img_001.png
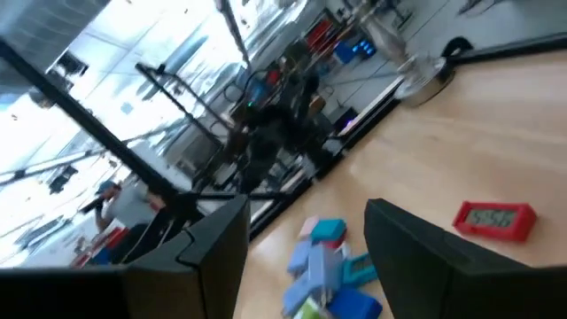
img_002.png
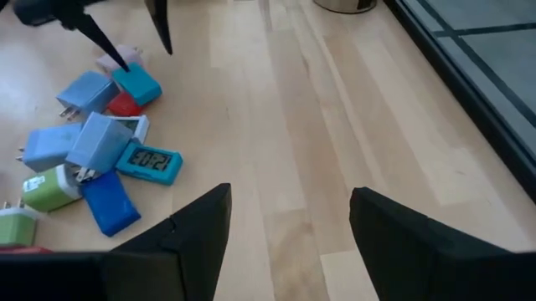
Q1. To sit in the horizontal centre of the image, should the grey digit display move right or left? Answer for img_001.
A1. left

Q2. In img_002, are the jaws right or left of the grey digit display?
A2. right

